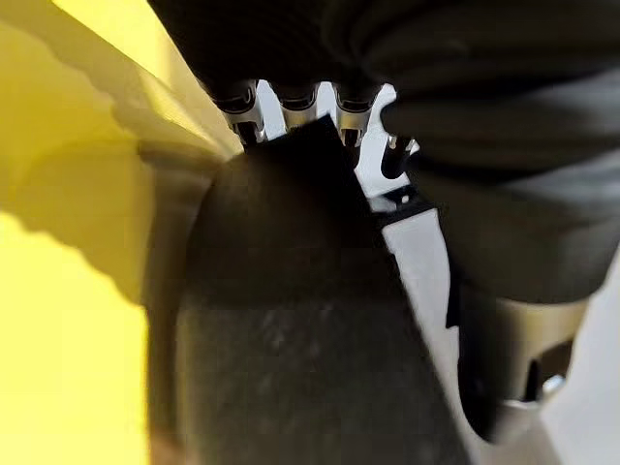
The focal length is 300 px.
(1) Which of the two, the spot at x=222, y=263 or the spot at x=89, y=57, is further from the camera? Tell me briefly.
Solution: My answer is the spot at x=89, y=57.
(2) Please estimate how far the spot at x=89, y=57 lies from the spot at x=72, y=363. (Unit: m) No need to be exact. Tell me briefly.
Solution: approx 0.14 m
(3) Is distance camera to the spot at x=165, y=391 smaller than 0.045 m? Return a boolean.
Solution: false
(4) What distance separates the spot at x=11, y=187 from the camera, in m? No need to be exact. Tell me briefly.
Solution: Close to 0.10 m.
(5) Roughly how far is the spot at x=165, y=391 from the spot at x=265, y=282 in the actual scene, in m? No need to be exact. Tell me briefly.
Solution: Roughly 0.05 m.
